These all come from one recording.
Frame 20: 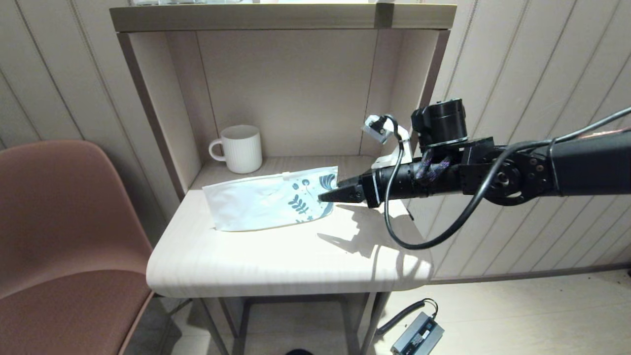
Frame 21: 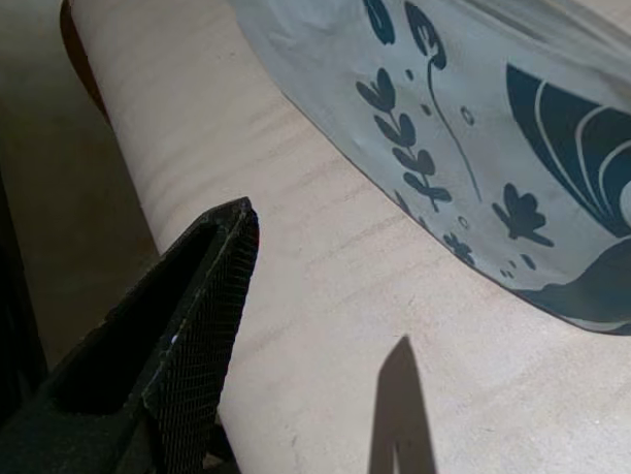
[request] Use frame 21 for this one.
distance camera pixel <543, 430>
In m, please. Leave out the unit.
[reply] 0.161
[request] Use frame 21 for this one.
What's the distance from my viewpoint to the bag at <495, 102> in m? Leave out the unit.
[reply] 0.125
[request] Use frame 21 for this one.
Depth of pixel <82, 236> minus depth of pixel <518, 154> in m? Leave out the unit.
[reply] 1.370
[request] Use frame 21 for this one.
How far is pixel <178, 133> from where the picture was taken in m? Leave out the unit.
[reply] 0.264
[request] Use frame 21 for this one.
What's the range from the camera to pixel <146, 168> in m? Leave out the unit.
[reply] 0.270
